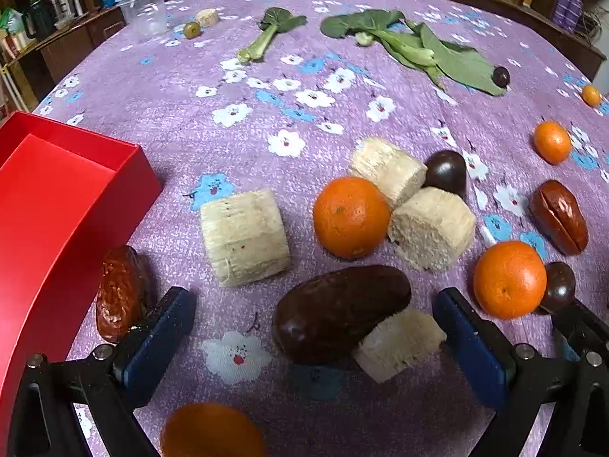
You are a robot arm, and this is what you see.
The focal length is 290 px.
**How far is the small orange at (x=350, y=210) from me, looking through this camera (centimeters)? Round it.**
The camera is 11 centimeters from the small orange at (x=350, y=210).

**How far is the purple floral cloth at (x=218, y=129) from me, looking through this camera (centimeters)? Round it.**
The camera is 17 centimeters from the purple floral cloth at (x=218, y=129).

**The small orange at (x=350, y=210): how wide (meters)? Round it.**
I'd say 0.03 meters.

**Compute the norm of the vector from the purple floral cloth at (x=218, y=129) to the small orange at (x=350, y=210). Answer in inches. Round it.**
approx 4 inches

